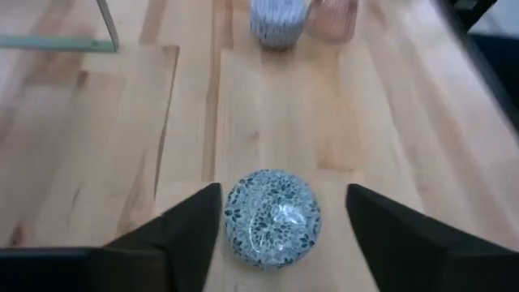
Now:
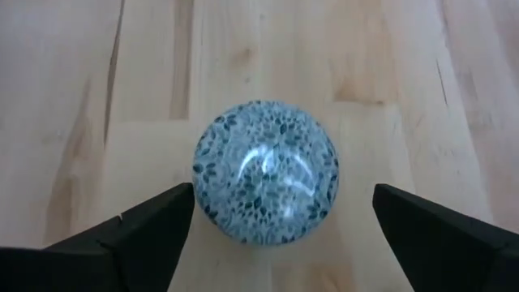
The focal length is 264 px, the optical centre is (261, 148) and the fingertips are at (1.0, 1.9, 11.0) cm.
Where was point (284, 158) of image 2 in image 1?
[285, 206]
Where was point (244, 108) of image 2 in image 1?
[258, 173]
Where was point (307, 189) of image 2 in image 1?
[300, 227]
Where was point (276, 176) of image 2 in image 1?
[279, 218]
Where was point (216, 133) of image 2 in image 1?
[240, 190]
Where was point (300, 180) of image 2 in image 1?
[295, 221]
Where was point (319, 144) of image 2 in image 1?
[307, 198]
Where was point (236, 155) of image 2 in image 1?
[253, 204]
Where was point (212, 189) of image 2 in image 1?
[238, 226]
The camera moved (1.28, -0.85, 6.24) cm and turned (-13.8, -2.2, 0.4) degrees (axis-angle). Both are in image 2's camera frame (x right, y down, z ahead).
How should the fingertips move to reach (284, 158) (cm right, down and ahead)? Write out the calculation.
Same point in image 1: (285, 206)
Lens distortion: small, but there's too little parallax to triangulate reliably
Depth by eye ≈ 10.8 cm
Right of the camera = (x - centre x) × depth / focal length = (284 - 261) × 10.8 / 264 = 0.9 cm
Down from the camera = (y - centre y) × depth / focal length = (158 - 148) × 10.8 / 264 = 0.4 cm
From the fingertips = (right, down, depth) - fingertips = (0.9, 0.4, 10.8) - (1.0, 1.9, 11.0) = (-0.1, -1.5, -0.2) cm
Is that point where the fingertips would close? maybe
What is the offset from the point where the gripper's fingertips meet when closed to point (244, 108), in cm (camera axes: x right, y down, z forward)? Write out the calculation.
Same point in image 1: (258, 173)
Lens distortion: small
Corrected for the turn = (258, 173) rotated by (13.8, 2.2, -0.4) degrees = (268, 109)
Disparity in x = 268 - 244 = 24 px
Pixels from centre = 268 - 261 = 7 px
Depth = (focal length × move right - pixels from centre × move ahead) / disparity = (264 × 1.28 - 7 × 6.24) / 24 = (337.92 - 43.68) / 24 = 294.24 / 24 = 12.3 cm
Right of the camera = (x - centre x) × depth / focal length = (244 - 261) × 12.3 / 264 = -0.8 cm
Down from the camera = (y - centre y) × depth / focal length = (108 - 148) × 12.3 / 264 = -1.9 cm
From the fingertips = (right, down, depth) - fingertips = (-0.8, -1.9, 12.3) - (1.0, 1.9, 11.0) = (-1.8, -3.8, 1.3) cm
Is that point where the fingertips would close? no
